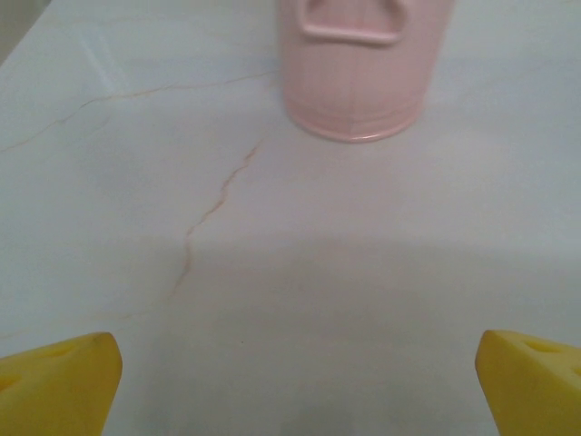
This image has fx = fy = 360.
<question>Would you say the spot at 538,404 sits under 40 millimeters away from the camera?</question>
<answer>no</answer>
<question>Is the counter located at 273,272 set back farther from the camera than the spot at 158,106?</question>
<answer>no</answer>
<question>i need the depth for the spot at 556,68
Tell me briefly.</question>
<answer>That's 230 millimeters.</answer>
<question>Based on this photo, what's the distance between the spot at 556,68 and the counter located at 273,272? Tell me briefly.</question>
<answer>Straight line: 226 millimeters.</answer>
<question>What depth would a depth sensor at the camera report for the spot at 61,226? Tell me briefly.</question>
<answer>The depth is 188 millimeters.</answer>
